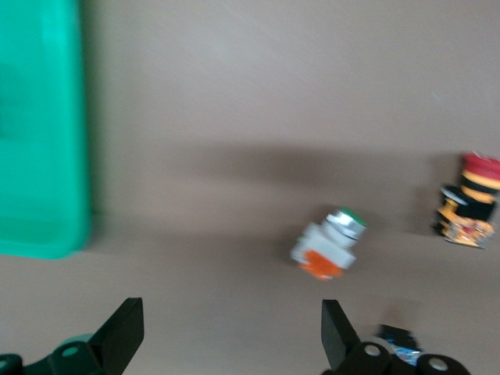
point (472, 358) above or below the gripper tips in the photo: below
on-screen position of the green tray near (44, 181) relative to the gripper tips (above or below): above
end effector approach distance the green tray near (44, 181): 12.3 cm
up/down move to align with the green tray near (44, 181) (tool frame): 6.0 cm up
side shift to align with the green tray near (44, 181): 18.5 cm left
